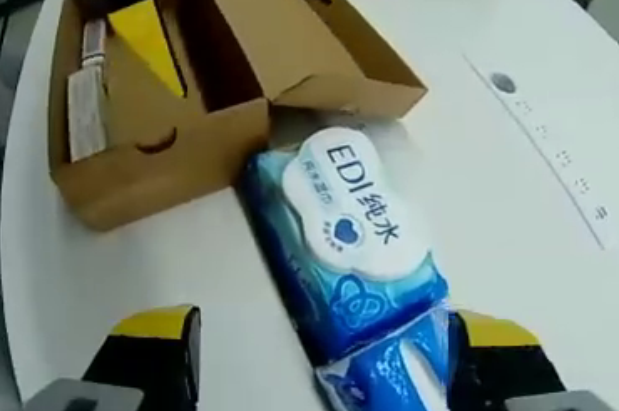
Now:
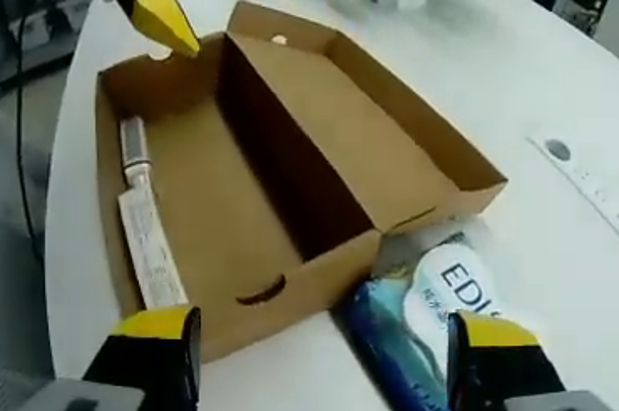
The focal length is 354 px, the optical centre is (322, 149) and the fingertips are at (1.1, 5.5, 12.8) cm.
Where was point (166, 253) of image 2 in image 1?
[96, 116]
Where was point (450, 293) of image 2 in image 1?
[332, 169]
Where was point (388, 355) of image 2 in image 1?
[271, 224]
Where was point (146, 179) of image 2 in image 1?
[99, 69]
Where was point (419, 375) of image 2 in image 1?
[292, 244]
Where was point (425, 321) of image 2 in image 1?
[301, 190]
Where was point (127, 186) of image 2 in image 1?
[79, 69]
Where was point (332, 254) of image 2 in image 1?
[218, 113]
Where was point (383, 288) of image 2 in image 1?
[272, 158]
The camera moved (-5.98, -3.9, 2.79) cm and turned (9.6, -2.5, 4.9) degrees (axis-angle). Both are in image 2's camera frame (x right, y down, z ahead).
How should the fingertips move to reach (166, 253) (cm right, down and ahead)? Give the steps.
Same point in image 1: (96, 116)
Lens distortion: too large to triangulate
Depth ≈ 20.7 cm
Right of the camera ≈ -10.1 cm
Down from the camera ≈ 6.8 cm
Offset = (right, down, depth) - fingertips = (-10.1, 6.8, 20.7) - (1.1, 5.5, 12.8) = (-11.2, 1.3, 7.9) cm
Would the fingertips close on that exact spot? no
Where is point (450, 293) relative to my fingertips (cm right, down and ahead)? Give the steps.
Same point in image 1: (332, 169)
Lens distortion: too large to triangulate
Depth ≈ 19.5 cm
Right of the camera ≈ 7.9 cm
Down from the camera ≈ 8.9 cm
Offset = (right, down, depth) - fingertips = (7.9, 8.9, 19.5) - (1.1, 5.5, 12.8) = (6.8, 3.4, 6.7) cm
Would the fingertips close on that exact spot? no
